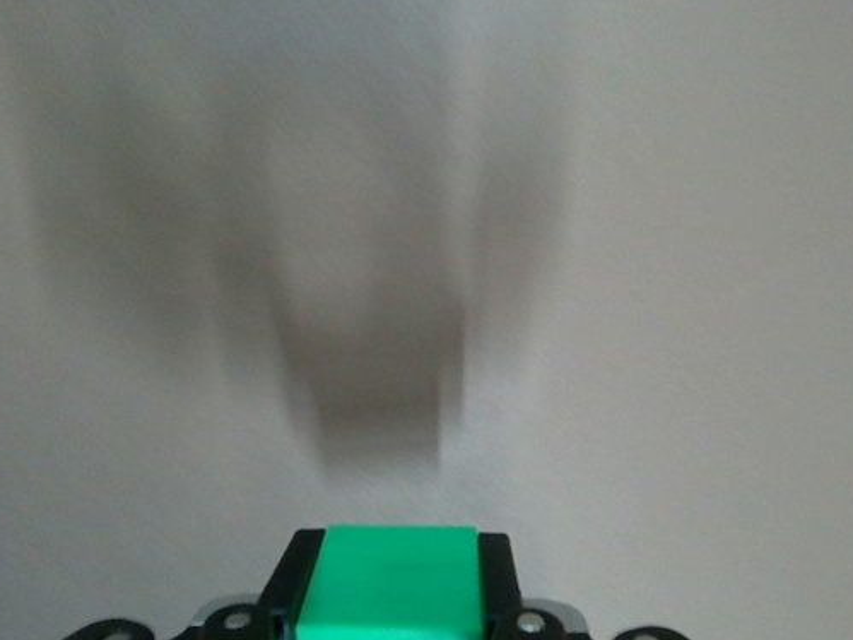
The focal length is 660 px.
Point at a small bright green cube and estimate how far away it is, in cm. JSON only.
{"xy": [390, 630], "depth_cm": 12.1}
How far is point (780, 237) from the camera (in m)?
0.187
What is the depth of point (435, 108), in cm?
17.0
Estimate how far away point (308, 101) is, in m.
0.167
